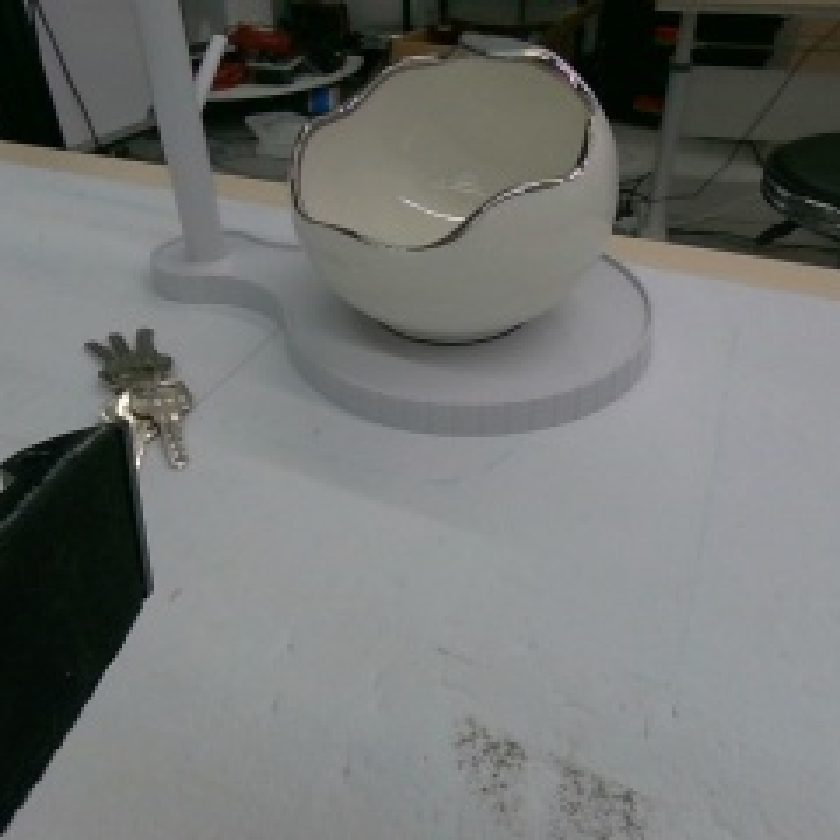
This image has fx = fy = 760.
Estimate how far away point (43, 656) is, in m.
0.071
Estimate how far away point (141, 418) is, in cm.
30.4
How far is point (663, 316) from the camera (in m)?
0.369
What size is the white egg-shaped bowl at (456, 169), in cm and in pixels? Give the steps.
Real size ≈ 12.3 cm
Edge pixels: (317, 265), (608, 119)
Apparent size = √((608 − 317)² + (265 − 119)²) = 326 px
